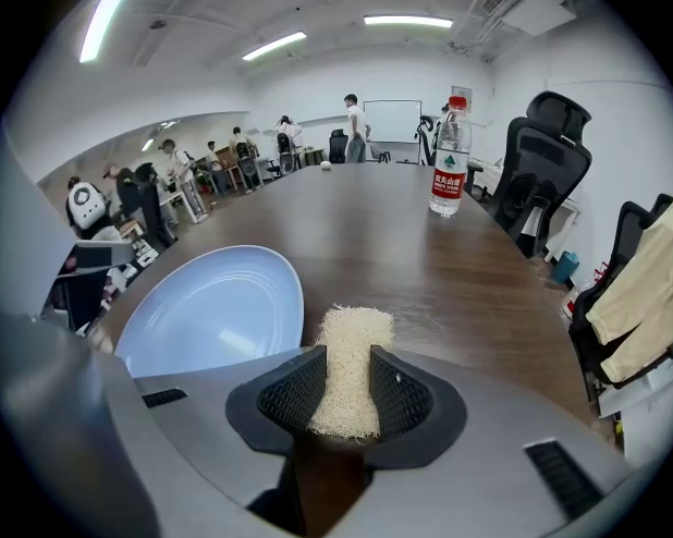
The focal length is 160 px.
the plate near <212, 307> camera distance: 6.8 inches
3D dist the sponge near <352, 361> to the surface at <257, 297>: 5.0 inches
